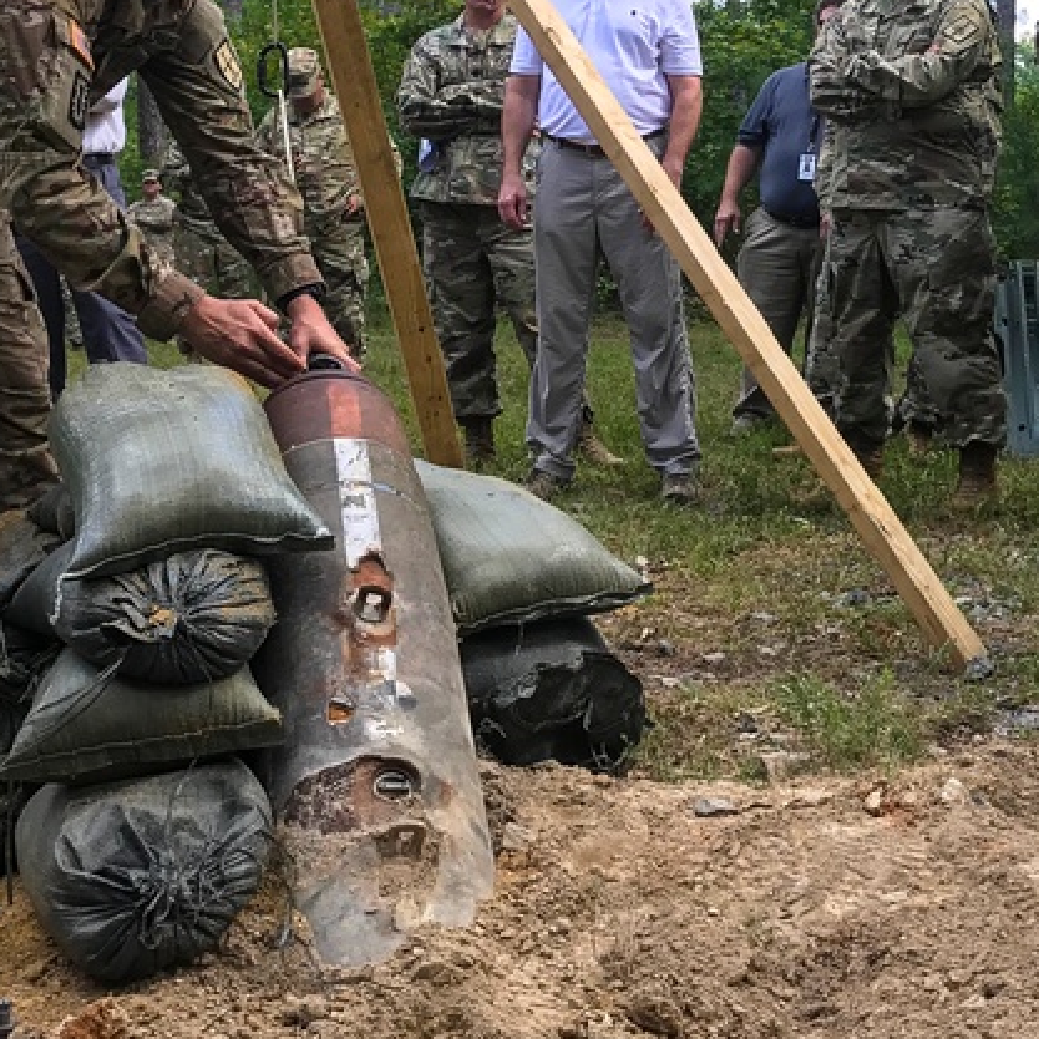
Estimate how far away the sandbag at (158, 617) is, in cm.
280.9
